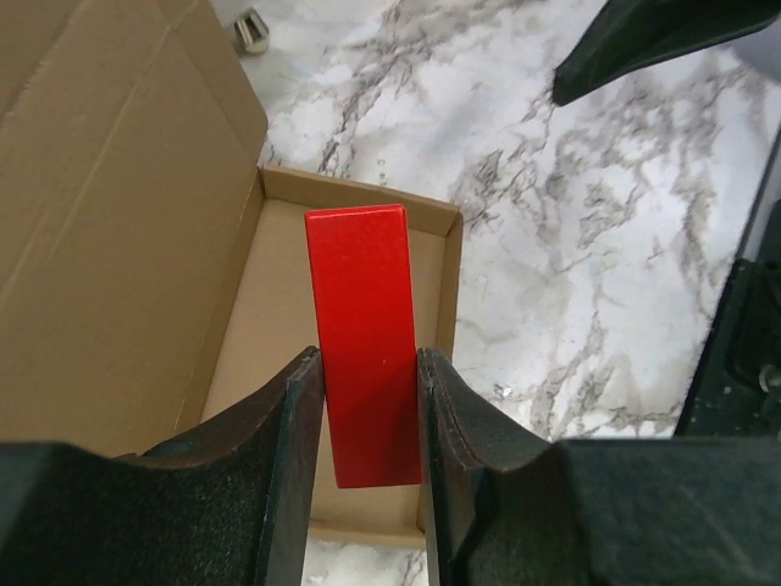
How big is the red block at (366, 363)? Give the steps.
Actual size ≈ 8.4 cm
Endpoints: (354, 209), (377, 485)
Size in the image = √((377 - 354)² + (485 - 209)²) = 277 px
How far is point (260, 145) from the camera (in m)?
0.292
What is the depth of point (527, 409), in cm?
30.5
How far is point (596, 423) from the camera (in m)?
0.311
